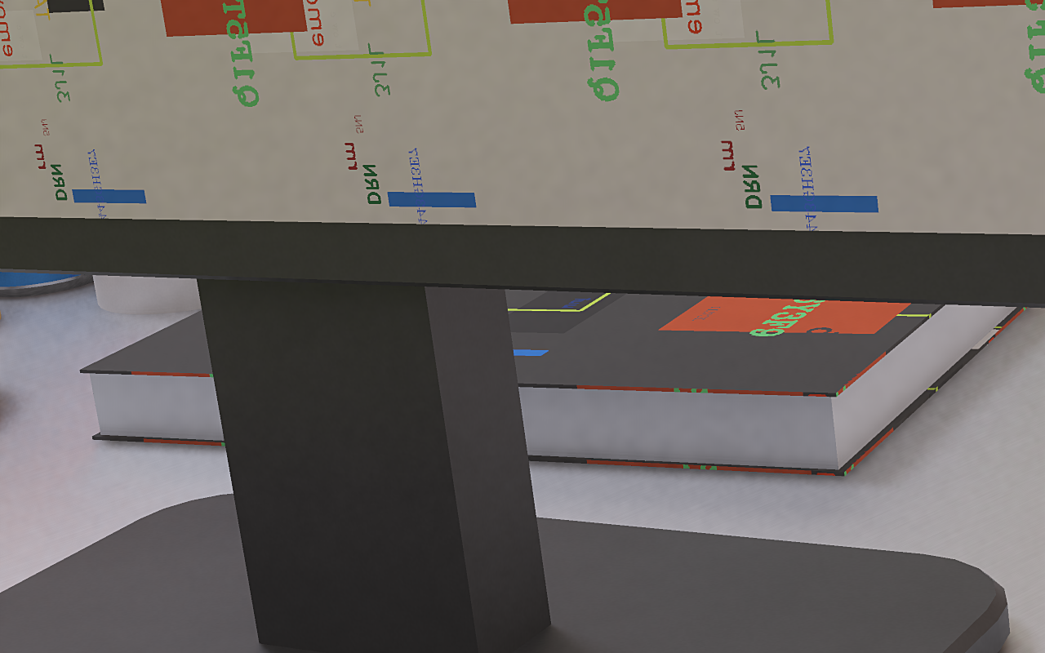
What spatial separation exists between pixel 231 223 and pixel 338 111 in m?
0.036

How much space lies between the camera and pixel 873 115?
382 mm

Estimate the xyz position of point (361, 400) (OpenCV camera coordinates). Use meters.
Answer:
(-0.031, 0.014, 0.470)

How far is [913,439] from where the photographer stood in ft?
1.978

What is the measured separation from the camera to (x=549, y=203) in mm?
420

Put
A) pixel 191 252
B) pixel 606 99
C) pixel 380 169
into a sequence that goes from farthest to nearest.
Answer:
pixel 191 252, pixel 380 169, pixel 606 99

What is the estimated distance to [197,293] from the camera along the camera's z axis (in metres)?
0.826

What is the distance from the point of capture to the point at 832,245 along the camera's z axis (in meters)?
0.393

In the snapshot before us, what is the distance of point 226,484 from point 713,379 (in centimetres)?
13.2

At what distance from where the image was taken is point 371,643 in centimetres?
48.7

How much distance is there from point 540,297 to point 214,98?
0.256 metres

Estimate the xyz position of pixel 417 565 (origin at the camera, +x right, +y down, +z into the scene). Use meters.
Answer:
(-0.020, 0.046, 0.474)

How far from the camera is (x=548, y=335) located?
0.661 metres

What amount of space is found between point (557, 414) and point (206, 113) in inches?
7.35

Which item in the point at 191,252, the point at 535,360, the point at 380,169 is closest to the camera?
the point at 380,169

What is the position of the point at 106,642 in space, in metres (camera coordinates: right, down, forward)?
(-0.086, 0.066, 0.515)

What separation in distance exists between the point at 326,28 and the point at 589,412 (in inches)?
7.91

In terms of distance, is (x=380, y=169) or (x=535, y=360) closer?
(x=380, y=169)

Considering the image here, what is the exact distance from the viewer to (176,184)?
0.466 m

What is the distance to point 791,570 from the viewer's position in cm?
50.4

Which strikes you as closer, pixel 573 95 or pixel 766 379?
pixel 573 95

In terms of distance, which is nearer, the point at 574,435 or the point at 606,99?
the point at 606,99

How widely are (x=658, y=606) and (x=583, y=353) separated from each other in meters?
0.154
